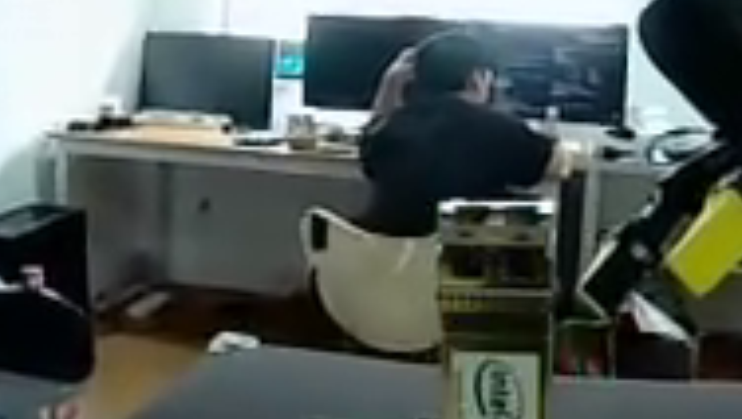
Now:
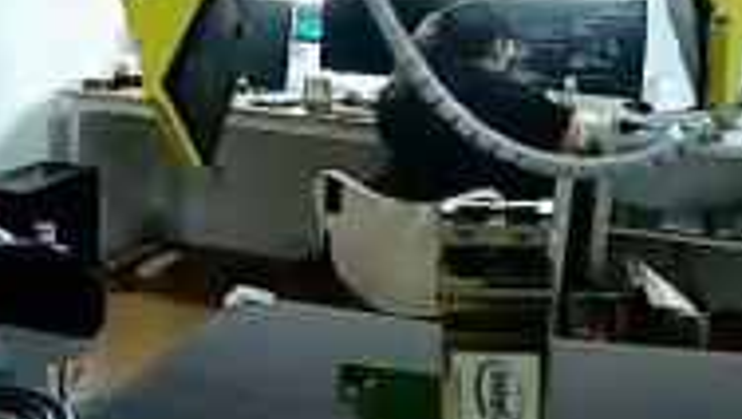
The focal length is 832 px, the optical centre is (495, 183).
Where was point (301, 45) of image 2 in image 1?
[284, 82]
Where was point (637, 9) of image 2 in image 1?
[617, 36]
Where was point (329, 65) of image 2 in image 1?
[312, 101]
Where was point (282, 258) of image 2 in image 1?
[270, 295]
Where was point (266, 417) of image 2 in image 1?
out of view
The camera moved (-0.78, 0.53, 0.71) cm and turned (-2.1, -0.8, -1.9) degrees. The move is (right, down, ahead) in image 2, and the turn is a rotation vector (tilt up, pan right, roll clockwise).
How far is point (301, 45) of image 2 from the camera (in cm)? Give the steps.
Match in image 1: (284, 82)
Lens distortion: small
With the camera's turn undone = (284, 82) rotated by (2.1, 0.8, 1.9) degrees = (299, 45)
Parallax in x = 299 − 301 = -2 px, too small to triangulate
Estimated depth ≈ 318.3 cm
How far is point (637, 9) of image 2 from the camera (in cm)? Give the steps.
Match in image 1: (617, 36)
Lens distortion: small
With the camera's turn undone = (617, 36) rotated by (2.1, 0.8, 1.9) degrees = (635, 8)
Parallax in x = 635 − 637 = -2 px, too small to triangulate
Estimated depth ≈ 278.5 cm
